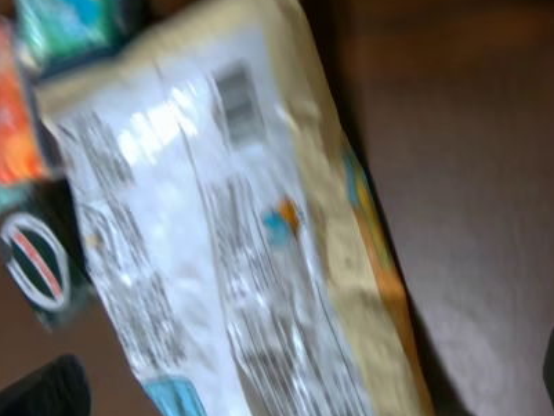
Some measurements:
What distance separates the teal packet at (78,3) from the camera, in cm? 17.5
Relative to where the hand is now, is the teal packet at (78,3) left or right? left
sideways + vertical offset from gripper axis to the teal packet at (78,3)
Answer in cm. 8.9 left, then 7.4 up
